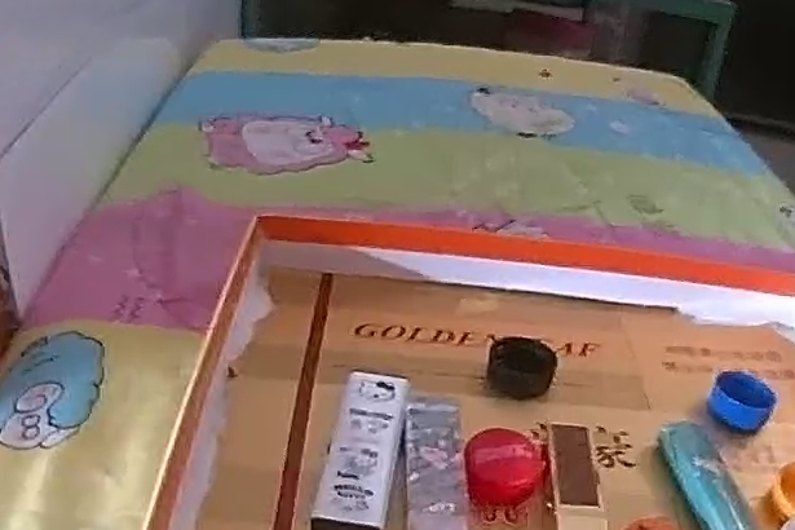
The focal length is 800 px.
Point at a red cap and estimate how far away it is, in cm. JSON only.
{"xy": [504, 464], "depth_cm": 29.0}
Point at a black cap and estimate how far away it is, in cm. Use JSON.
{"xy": [519, 365], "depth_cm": 34.2}
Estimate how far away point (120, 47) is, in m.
0.486
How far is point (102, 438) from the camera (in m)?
0.296
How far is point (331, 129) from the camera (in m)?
0.554
